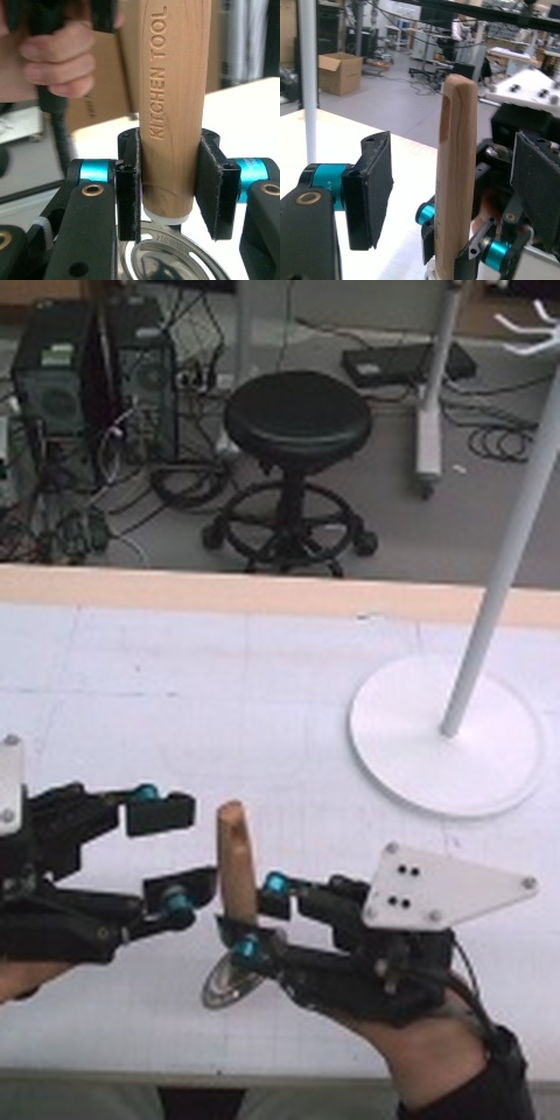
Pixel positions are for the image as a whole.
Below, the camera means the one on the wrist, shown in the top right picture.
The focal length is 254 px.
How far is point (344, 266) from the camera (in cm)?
31.9
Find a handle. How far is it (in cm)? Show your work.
Pixel: (455, 175)
Endpoints: (437, 176), (474, 178)
Span in pixels = sqrt((474 - 437)^2 + (178 - 176)^2) = 37 px
True span: about 1.8 cm
Depth = focal length * true span / span in pixels = 254 * 1.8 / 37 = 12.4 cm
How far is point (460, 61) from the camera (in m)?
3.591
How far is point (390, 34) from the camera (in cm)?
457.9
